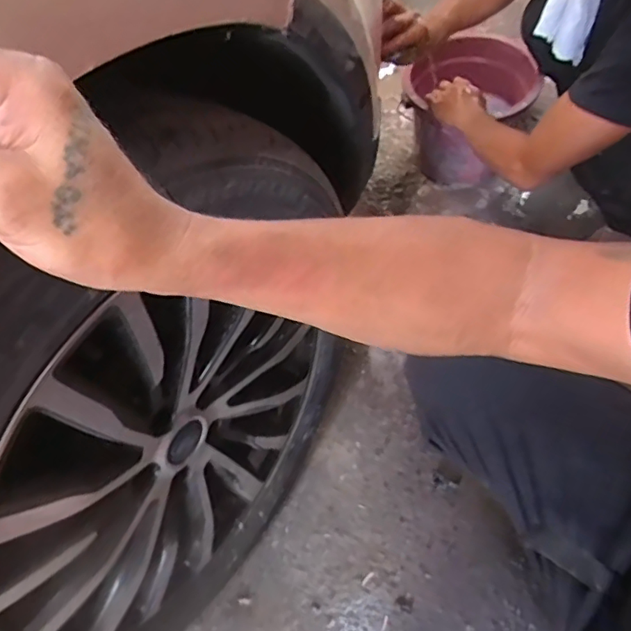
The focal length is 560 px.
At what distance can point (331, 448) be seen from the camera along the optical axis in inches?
37.23

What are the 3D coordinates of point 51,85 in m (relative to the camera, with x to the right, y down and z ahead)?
(-0.102, -0.089, 0.215)

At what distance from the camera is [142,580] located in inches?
25.75

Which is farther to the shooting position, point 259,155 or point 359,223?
point 259,155

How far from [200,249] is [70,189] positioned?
0.06 meters

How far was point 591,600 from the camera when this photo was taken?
481 millimetres

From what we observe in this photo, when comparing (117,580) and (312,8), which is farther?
(117,580)

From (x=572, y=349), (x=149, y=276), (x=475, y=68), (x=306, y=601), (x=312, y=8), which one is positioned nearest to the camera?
(x=149, y=276)

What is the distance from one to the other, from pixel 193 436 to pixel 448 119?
0.74m

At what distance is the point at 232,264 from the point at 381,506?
0.70m

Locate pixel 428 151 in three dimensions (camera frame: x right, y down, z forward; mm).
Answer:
(245, -357, 1208)

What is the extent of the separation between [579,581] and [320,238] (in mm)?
395

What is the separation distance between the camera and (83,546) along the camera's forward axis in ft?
1.69

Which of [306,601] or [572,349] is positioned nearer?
[572,349]

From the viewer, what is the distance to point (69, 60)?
0.935ft

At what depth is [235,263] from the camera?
0.872 ft

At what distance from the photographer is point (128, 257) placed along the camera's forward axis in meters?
0.24

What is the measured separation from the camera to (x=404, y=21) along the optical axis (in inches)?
33.26

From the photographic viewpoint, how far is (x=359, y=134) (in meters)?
0.69

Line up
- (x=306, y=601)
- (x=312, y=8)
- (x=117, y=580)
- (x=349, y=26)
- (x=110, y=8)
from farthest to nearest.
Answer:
(x=306, y=601) → (x=117, y=580) → (x=349, y=26) → (x=312, y=8) → (x=110, y=8)

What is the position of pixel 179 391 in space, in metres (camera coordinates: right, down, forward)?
(-0.139, 0.077, 0.568)

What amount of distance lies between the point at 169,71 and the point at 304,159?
7.48 inches

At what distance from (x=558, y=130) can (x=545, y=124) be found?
0.100 ft
